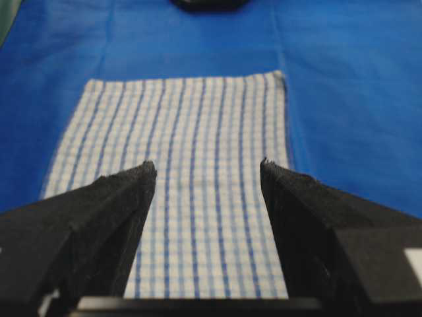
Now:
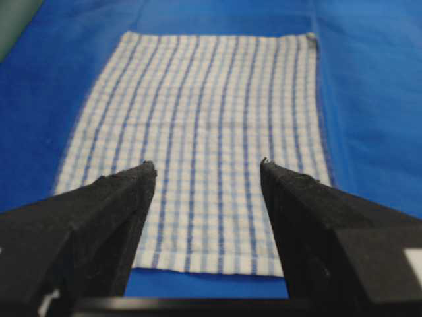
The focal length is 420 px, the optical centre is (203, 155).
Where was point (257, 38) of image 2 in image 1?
[224, 79]
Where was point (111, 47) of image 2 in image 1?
[74, 99]
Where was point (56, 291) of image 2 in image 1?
on the gripper
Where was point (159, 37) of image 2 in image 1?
[124, 84]
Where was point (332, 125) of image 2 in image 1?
hidden
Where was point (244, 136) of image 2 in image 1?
[216, 196]
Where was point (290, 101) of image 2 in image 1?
[261, 152]
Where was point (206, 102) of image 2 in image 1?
[175, 158]
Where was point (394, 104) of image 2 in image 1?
[364, 148]
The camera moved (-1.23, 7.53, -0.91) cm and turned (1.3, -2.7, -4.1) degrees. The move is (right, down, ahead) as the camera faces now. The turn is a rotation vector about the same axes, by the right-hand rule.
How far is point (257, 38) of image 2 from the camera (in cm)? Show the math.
In image 1: (224, 79)
Lens distortion: small
Corrected for the turn = (224, 79) rotated by (-1.3, 2.7, 4.1) degrees = (249, 91)
Parallax in y = 91 − 38 = 53 px
Pixels from centre = 91 − 155 = -64 px
Depth = (focal length × move down − pixels from centre × move ahead) ÷ parallax = (420 × 7.53 − (-64) × (-0.91)) ÷ 53 = (3162.6 − 58.24) ÷ 53 = 3104.36 ÷ 53 = 58.6 cm
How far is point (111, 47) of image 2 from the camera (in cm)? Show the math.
In image 1: (74, 99)
Lens distortion: small
Corrected for the turn = (74, 99) rotated by (-1.3, 2.7, 4.1) degrees = (100, 101)
Parallax in y = 101 − 47 = 54 px
Pixels from centre = 101 − 155 = -54 px
Depth = (focal length × move down − pixels from centre × move ahead) ÷ parallax = (420 × 7.53 − (-54) × (-0.91)) ÷ 54 = (3162.6 − 49.14) ÷ 54 = 3113.46 ÷ 54 = 57.7 cm
